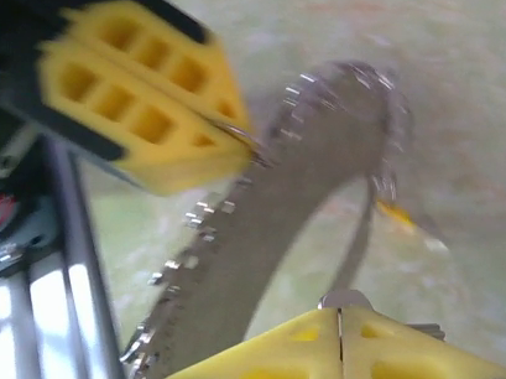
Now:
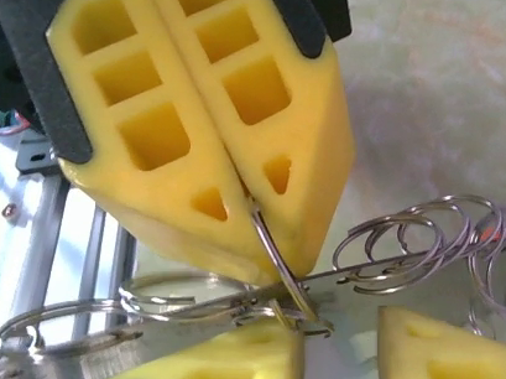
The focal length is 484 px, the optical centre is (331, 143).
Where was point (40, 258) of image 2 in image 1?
[27, 354]
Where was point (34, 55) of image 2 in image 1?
moved
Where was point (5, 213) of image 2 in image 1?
out of view
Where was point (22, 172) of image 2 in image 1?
out of view
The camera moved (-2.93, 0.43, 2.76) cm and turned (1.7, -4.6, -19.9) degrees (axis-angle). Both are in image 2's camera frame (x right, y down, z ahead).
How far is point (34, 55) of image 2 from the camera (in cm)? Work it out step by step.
Same point in image 1: it moved, so can't triangulate
Depth ≈ 8.3 cm
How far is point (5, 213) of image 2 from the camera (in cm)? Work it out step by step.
Same point in image 1: out of view, so can't triangulate
Depth ≈ 31.9 cm
